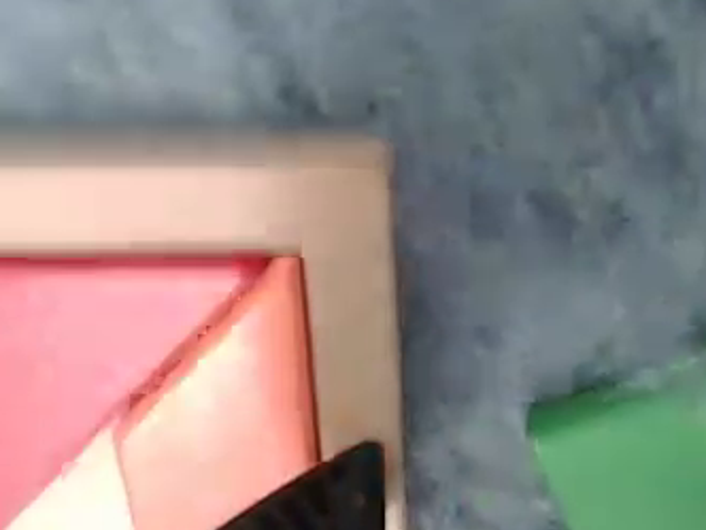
- camera-to-spot at 243,120 distance (centimeters): 11.5
- the spot at 132,520 range from camera (centimeters): 13.2
- the spot at 464,167 camera distance (centimeters): 11.4
- depth difference (the spot at 500,479 farther than the spot at 362,152) (centimeters): 2.4
- the spot at 585,88 camera distance (centimeters): 10.8
- the spot at 647,296 range from camera (centimeters): 11.8
